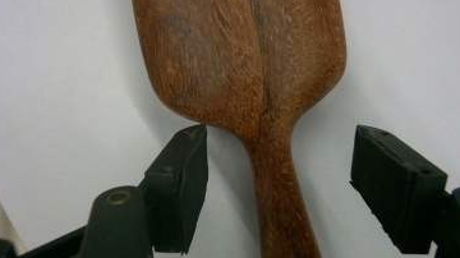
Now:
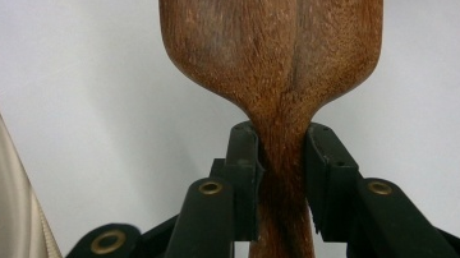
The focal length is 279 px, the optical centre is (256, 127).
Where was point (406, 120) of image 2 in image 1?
[440, 10]
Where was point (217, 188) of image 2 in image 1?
on the gripper
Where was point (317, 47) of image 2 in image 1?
moved
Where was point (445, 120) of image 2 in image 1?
out of view
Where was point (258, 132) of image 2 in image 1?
on the gripper
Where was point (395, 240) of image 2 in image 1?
on the gripper
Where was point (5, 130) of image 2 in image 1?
out of view
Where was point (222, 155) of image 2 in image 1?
hidden
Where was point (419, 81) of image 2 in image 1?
out of view
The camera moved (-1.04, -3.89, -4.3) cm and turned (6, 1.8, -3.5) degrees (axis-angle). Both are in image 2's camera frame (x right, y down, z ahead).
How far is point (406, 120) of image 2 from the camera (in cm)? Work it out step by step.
In image 1: (440, 10)
Lens distortion: small
Without the rotation = (440, 10) rotated by (-6, -1.8, 3.5) degrees = (427, 55)
Disparity in y = 55 - 120 = -65 px
Pixels from centre = 55 - 127 = -72 px
Depth = (focal length * move down - pixels from centre * move ahead) / disparity = (279 * (-3.89) - (-72) * (-4.3)) / (-65) = (-1085.31 - 309.6) / (-65) = -1394.91 / (-65) = 21.5 cm
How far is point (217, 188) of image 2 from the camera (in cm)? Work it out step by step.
In image 1: it moves with the camera, so can't triangulate
Depth by eye ~ 6.8 cm
